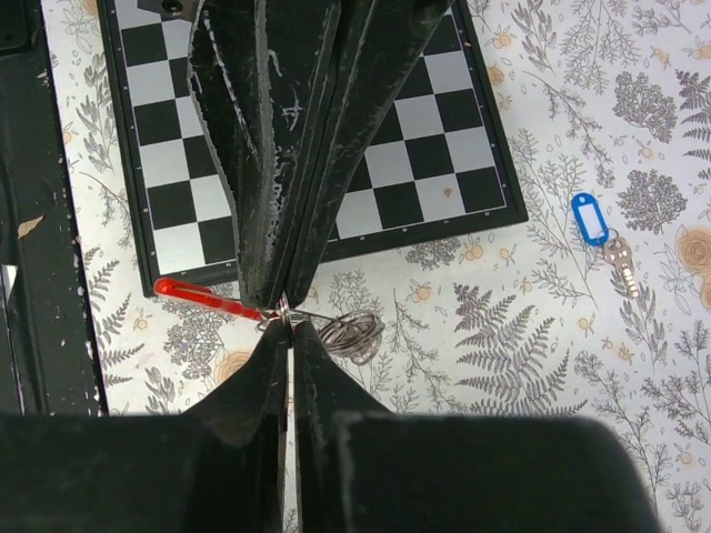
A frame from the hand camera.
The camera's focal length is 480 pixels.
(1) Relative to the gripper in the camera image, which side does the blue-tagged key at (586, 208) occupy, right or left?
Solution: right
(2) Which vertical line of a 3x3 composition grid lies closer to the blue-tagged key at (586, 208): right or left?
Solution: right
